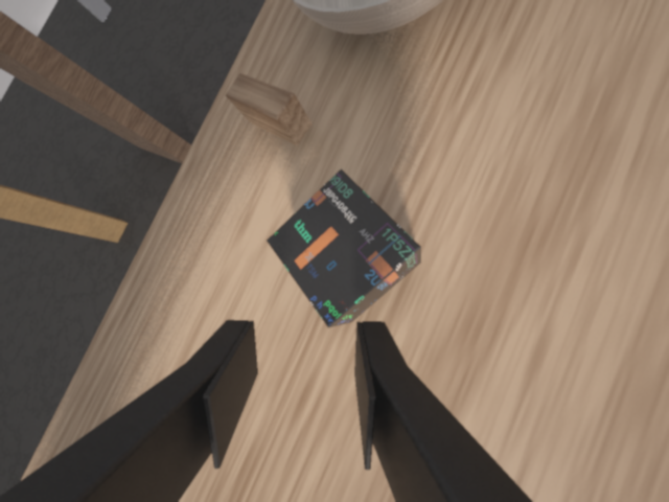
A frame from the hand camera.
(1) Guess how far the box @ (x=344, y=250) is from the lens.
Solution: 13.9 cm.
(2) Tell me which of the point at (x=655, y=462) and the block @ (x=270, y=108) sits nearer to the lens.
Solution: The point at (x=655, y=462).
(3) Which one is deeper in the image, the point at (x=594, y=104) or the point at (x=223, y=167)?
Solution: The point at (x=223, y=167).
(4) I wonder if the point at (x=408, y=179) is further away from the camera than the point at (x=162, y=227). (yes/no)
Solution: No.
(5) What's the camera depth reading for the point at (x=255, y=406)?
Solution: 19.1 cm.
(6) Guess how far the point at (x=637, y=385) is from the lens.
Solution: 12.7 cm.
